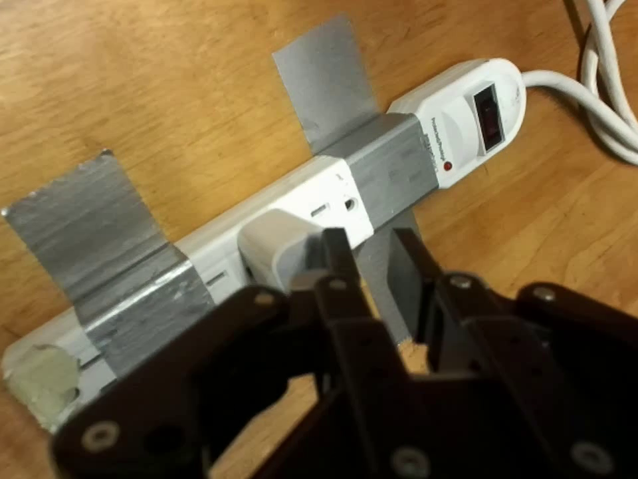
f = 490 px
1. how far apart the spot at 589,52 and the spot at 411,168
Give it in cm.
18.7 cm.
2. Need depth of the spot at 589,52 from the camera. Give it in cm.
33.8 cm.
3. In the actual world, the spot at 267,265 is how far from the spot at 145,279 in cm?
5.2 cm.
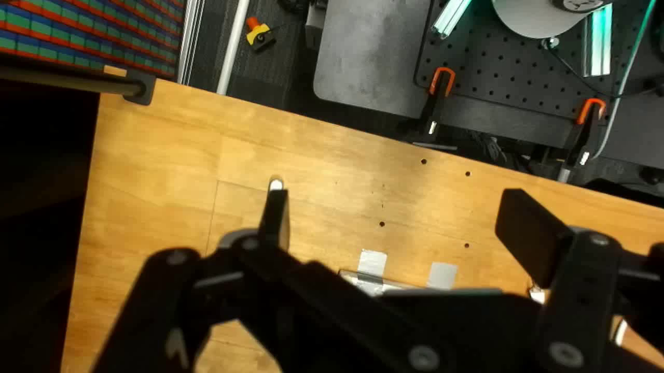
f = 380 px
4. how far apart the spot at 320,284 and the spot at 569,295
Give it in cm.
5.6 cm.
5. Need depth of the spot at 23,320 from the camera. Give it in cm.
60.1 cm.
6. In the actual world, the spot at 23,320 is how far from the spot at 280,36 in cm?
114.5 cm.
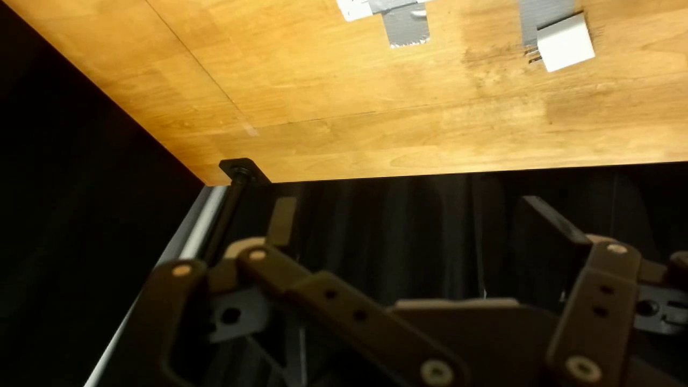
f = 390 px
7. how far apart the spot at 250,144 and the spot at 611,251
Give it in cm.
61.7 cm.
8. Need depth of the spot at 250,144 from the camera. Give it in cm.
67.4 cm.
9. In the actual world, the spot at 159,214 is how far from the spot at 587,278 in cm?
76.0 cm.
